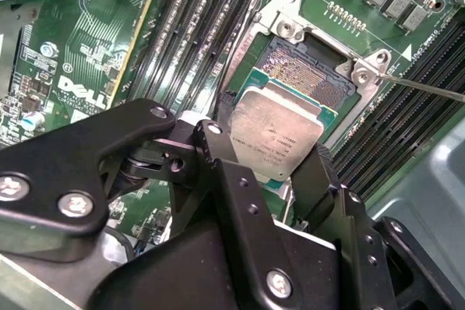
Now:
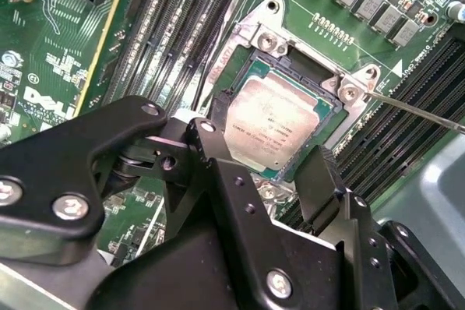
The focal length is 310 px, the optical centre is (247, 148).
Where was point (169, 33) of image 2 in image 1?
[194, 23]
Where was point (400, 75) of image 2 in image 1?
[410, 59]
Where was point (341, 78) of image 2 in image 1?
[354, 62]
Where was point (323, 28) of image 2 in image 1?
[337, 15]
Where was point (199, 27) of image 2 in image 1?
[221, 16]
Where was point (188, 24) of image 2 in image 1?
[213, 13]
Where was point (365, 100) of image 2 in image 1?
[377, 83]
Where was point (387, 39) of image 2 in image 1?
[397, 24]
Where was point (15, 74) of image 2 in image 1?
[51, 64]
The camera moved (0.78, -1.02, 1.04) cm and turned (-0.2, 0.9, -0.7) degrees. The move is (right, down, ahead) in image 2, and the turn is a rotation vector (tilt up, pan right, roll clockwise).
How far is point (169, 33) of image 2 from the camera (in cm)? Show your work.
Match in image 1: (194, 23)
Lens distortion: small
With the camera's turn undone = (194, 23) rotated by (0.2, -0.9, 0.7) degrees = (190, 21)
Parallax in x = 190 - 169 = 21 px
Pixels from centre = 190 - 247 = -57 px
Depth = (focal length * move right - pixels from centre * move ahead) / parallax = (310 * 0.78 - (-57) * 1.04) / 21 = (241.8 - (-59.28)) / 21 = 301.08 / 21 = 14.3 cm
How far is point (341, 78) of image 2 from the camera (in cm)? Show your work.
Match in image 1: (354, 62)
Lens distortion: small
With the camera's turn undone = (354, 62) rotated by (0.2, -0.9, 0.7) degrees = (350, 63)
Parallax in y = 63 - 78 = -15 px
Pixels from centre = 63 - 148 = -85 px
Depth = (focal length * move down - pixels from centre * move ahead) / parallax = (310 * (-1.02) - (-85) * 1.04) / (-15) = (-316.2 - (-88.4)) / (-15) = -227.8 / (-15) = 15.2 cm
